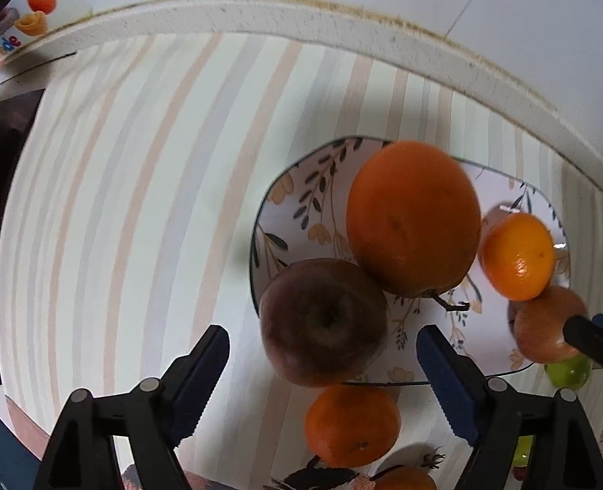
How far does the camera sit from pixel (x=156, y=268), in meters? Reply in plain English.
The distance between the lens and pixel (x=156, y=268) is 0.183 m.
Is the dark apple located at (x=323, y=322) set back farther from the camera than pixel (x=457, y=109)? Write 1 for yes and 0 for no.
0
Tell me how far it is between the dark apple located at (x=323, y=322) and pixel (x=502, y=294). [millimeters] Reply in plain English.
Going straight from the dark apple located at (x=323, y=322) to pixel (x=502, y=294) covers 144 mm.
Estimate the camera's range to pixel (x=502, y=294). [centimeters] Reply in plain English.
Pixel (x=502, y=294) has a depth from the camera of 15.8 cm.
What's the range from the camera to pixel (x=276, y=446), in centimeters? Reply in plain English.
The camera is separated from pixel (x=276, y=446) by 17.3 cm.
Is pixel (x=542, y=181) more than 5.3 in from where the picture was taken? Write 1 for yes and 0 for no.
1
